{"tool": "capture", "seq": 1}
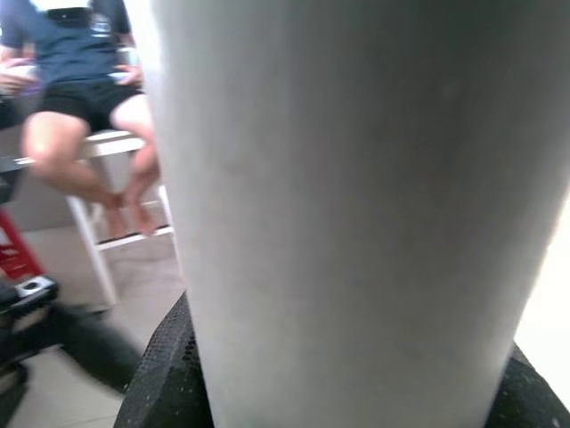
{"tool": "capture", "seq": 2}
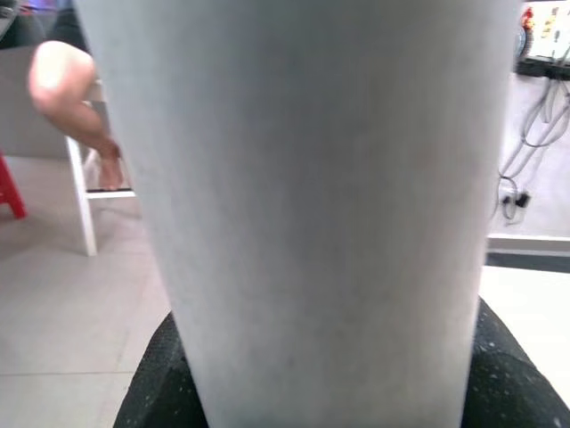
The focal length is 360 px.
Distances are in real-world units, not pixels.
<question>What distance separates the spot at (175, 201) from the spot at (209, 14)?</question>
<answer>24 millimetres</answer>
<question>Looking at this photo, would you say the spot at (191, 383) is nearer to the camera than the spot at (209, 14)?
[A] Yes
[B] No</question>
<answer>B</answer>
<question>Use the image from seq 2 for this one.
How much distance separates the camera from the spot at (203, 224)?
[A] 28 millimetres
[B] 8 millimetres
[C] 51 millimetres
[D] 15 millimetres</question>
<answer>C</answer>
